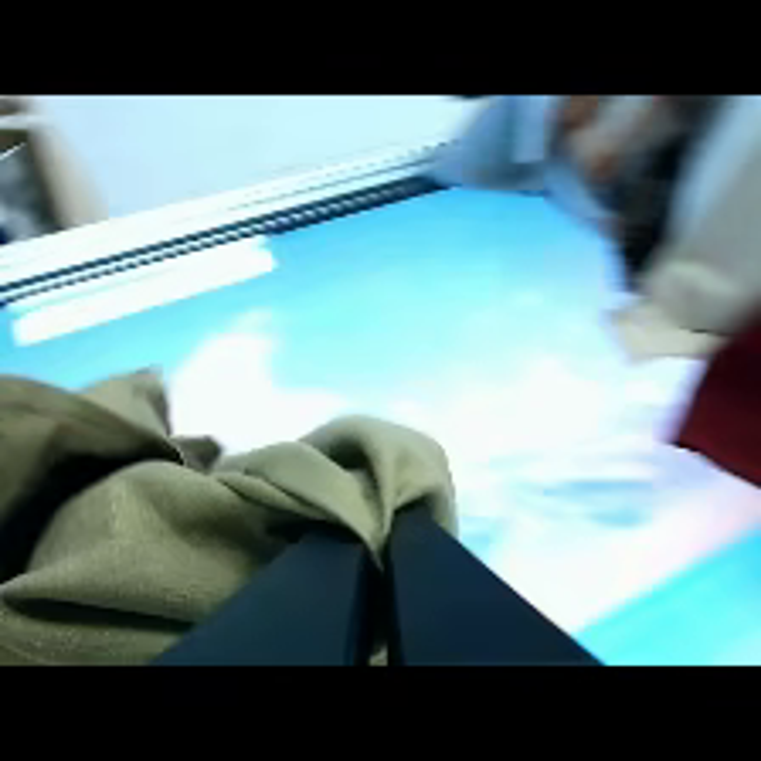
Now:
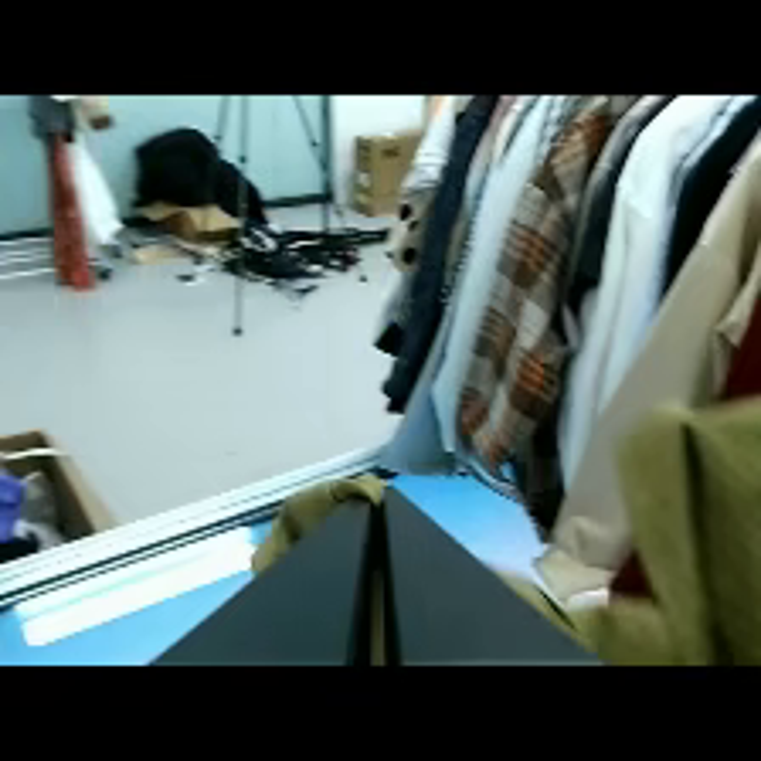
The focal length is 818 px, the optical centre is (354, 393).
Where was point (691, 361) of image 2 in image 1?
out of view
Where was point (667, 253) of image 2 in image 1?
out of view
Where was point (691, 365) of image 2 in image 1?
out of view
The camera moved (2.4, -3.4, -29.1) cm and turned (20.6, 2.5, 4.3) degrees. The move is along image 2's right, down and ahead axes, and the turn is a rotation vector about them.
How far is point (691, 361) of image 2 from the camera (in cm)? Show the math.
In image 1: out of view, so can't triangulate
Estimated depth ≈ 82.1 cm
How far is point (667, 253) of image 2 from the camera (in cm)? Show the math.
In image 1: out of view, so can't triangulate
Estimated depth ≈ 85.7 cm
